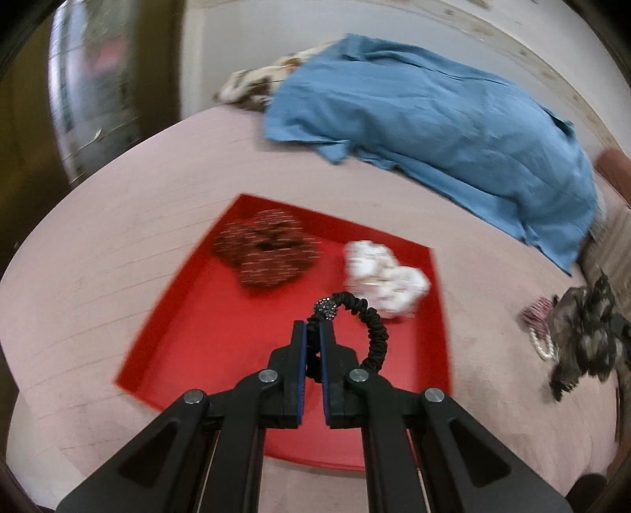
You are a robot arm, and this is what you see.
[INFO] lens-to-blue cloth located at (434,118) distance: 423 millimetres
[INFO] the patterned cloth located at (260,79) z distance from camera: 521 millimetres
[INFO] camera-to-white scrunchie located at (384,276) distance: 234 millimetres
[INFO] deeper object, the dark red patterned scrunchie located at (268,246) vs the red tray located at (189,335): the dark red patterned scrunchie
